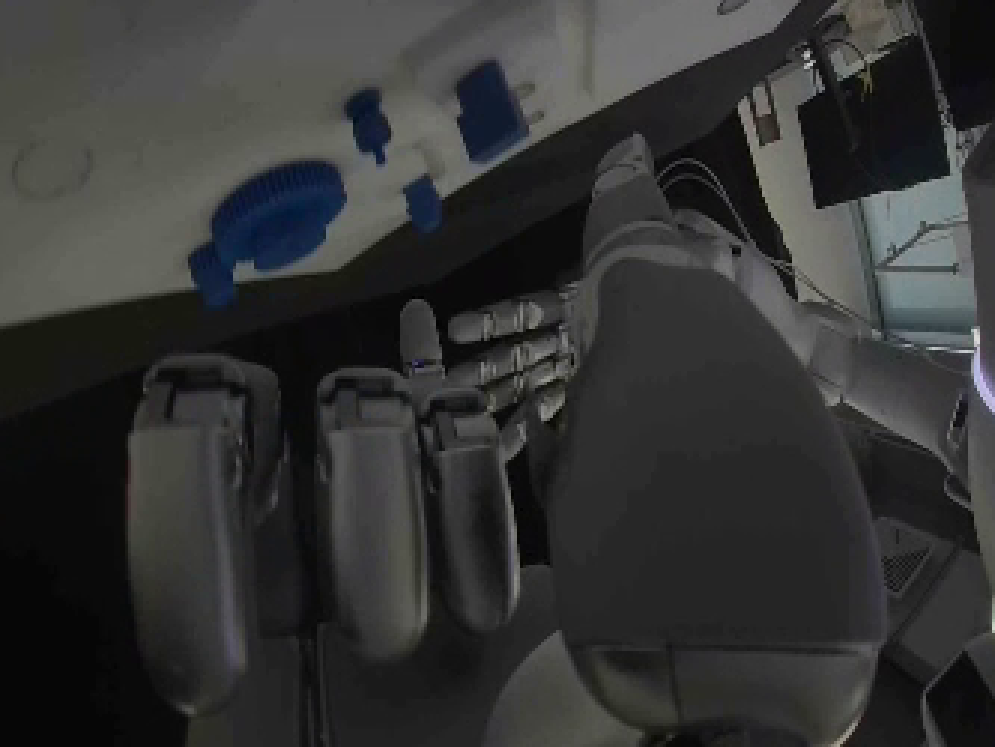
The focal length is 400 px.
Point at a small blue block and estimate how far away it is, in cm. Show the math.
Pixel: (488, 124)
Edge pixels: (462, 124), (516, 97)
Size in the image = √((516 − 462)² + (124 − 97)²) = 60 px
Actual size ≈ 2.0 cm
Distance = focal length × actual size / size in the image = 400 × 2.0 / 60 = 13.3 cm
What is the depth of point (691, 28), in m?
0.176
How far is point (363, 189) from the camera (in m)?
0.203
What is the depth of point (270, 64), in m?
0.086
